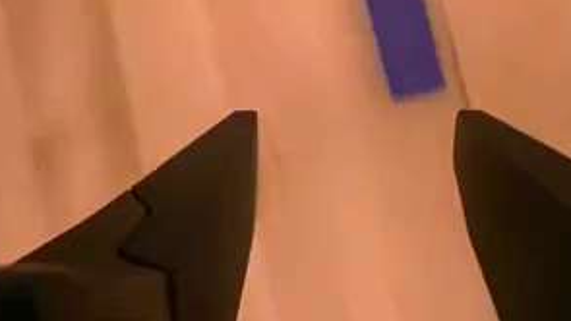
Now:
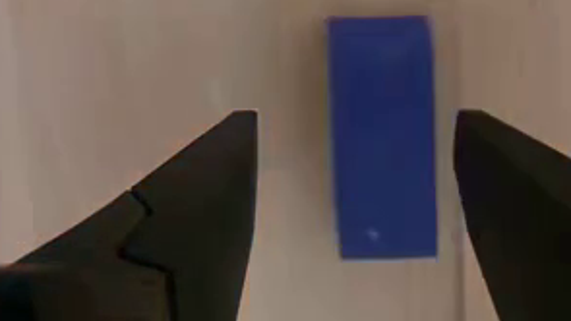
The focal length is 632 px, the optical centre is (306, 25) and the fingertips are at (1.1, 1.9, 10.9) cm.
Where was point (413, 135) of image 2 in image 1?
[417, 23]
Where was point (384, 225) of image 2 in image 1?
[412, 73]
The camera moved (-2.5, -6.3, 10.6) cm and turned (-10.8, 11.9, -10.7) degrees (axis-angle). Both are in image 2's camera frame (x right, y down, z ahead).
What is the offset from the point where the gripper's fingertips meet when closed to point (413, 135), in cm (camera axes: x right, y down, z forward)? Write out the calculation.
In image 1: (417, 23)
Lens distortion: small
Without the rotation = (417, 23) rotated by (10.8, -11.9, 10.7) degrees = (295, -88)
Shift in y = -88 − 135 = -223 px
Pixels from centre = -88 − 25 = -113 px
Depth = (focal length × move down − pixels from centre × move ahead) ÷ shift = (632 × (-6.3) − (-113) × 10.6) ÷ (-223) = (-3981.6 − (-1197.8)) ÷ (-223) = -2783.8 ÷ (-223) = 12.5 cm
Right of the camera = (x − centre x) × depth ÷ focal length = (413 − 306) × 12.5 ÷ 632 = 2.1 cm
Down from the camera = (y − centre y) × depth ÷ focal length = (135 − 25) × 12.5 ÷ 632 = 2.2 cm
Offset = (right, down, depth) − fingertips = (2.1, 2.2, 12.5) − (1.1, 1.9, 10.9) = (1.0, 0.3, 1.6) cm
If I closed now, would that point be between the fingertips? maybe
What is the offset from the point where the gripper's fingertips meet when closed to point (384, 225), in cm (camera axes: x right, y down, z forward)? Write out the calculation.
In image 1: (412, 73)
Lens distortion: small
Without the rotation = (412, 73) rotated by (10.8, -11.9, 10.7) degrees = (281, -40)
Shift in y = -40 − 225 = -265 px
Pixels from centre = -40 − 25 = -65 px
Depth = (focal length × move down − pixels from centre × move ahead) ÷ shift = (632 × (-6.3) − (-65) × 10.6) ÷ (-265) = (-3981.6 − (-689)) ÷ (-265) = -3292.6 ÷ (-265) = 12.4 cm
Right of the camera = (x − centre x) × depth ÷ focal length = (384 − 306) × 12.4 ÷ 632 = 1.5 cm
Down from the camera = (y − centre y) × depth ÷ focal length = (225 − 25) × 12.4 ÷ 632 = 3.9 cm
Offset = (right, down, depth) − fingertips = (1.5, 3.9, 12.4) − (1.1, 1.9, 10.9) = (0.4, 2.0, 1.5) cm
If I closed now, would that point be between the fingertips? no
